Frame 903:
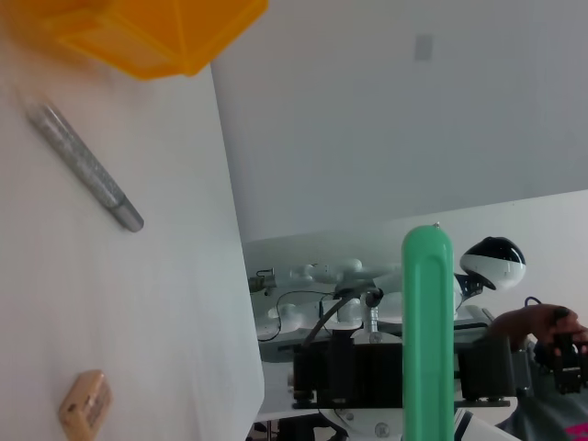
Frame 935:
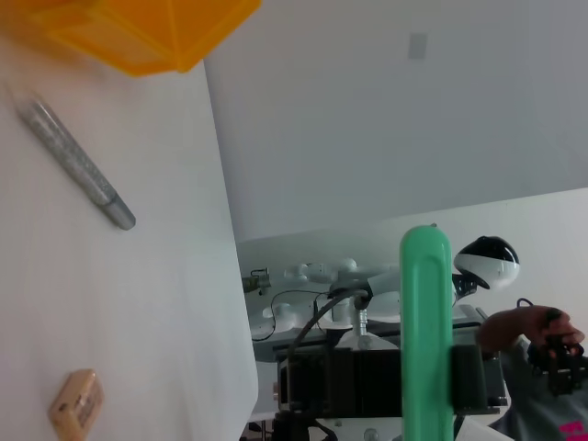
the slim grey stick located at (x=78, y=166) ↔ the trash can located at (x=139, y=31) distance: 8.4 centimetres
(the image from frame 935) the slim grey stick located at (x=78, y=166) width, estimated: 1.6 centimetres
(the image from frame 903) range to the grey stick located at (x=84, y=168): 32.6 centimetres
